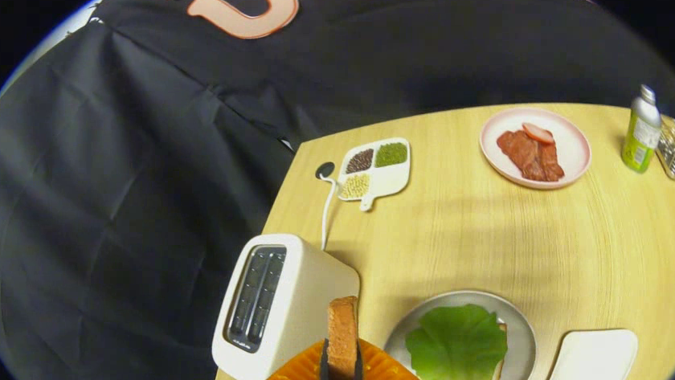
depth margin pixel (529, 216) over the greens at (457, 349): 8.4 centimetres
depth reading for the plate at (520, 322): 21.0 centimetres
depth offset pixel (149, 353) relative to pixel (510, 161): 18.2 centimetres
3D dist the greens at (457, 349) to the toaster at (271, 306): 22.8 centimetres
